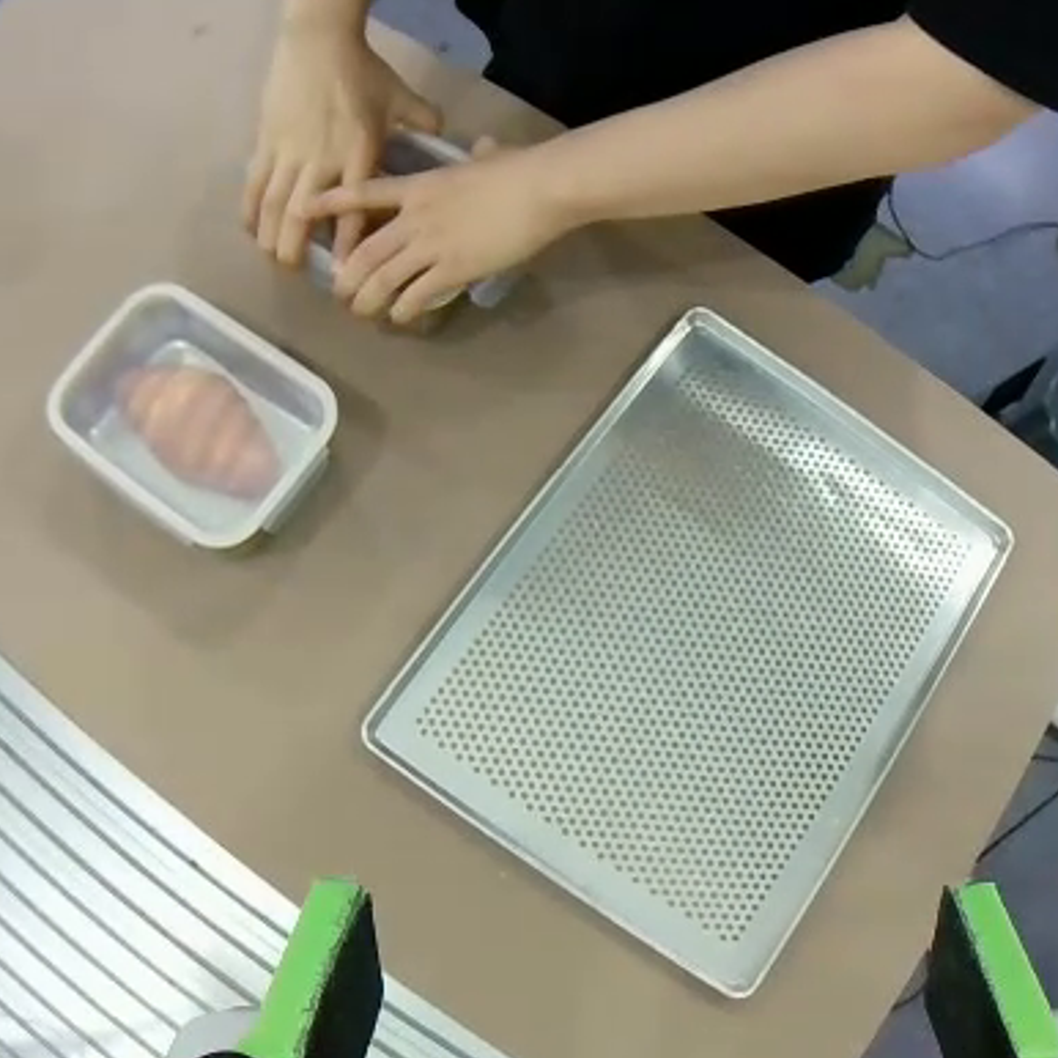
> Work out how far the container near (165,327) is from the camera's viewpoint. Roughly is fine. Tell me briefly.
That's 630 millimetres.
> How wide does the perforated metal tray near (670,694) measure? Roughly is fine. Tell me briefly.
Around 307 millimetres across.
> What's the depth of the perforated metal tray near (670,694) in this frame? Roughly is fine. Tell me briefly.
664 millimetres.
